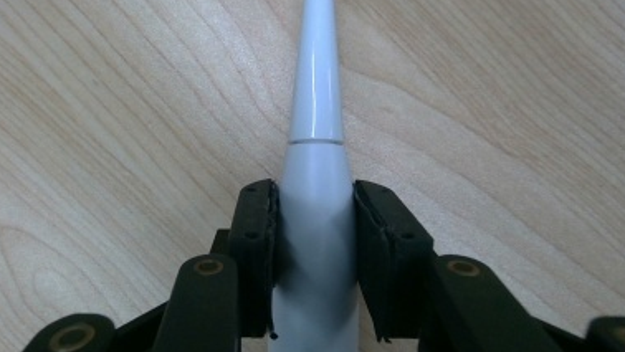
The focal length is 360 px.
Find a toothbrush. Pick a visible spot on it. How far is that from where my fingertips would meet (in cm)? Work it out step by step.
Where the fingertips would meet: pixel (310, 207), depth ≈ 11.2 cm
Toothbrush: pixel (313, 113), depth ≈ 8.5 cm
Ahead = object depth - fingertip depth = 8.5 - 11.2 = -2.7 cm
Right of the fingertips ≈ -0.1 cm
Down from the fingertips ≈ -2.4 cm
Total distance = √(ahead² + right² + down²) = √((-2.7)² + (-0.1)² + (-2.4)²) = 3.6 cm
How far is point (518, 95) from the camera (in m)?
0.109
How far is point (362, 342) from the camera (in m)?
0.111
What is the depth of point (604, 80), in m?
0.107
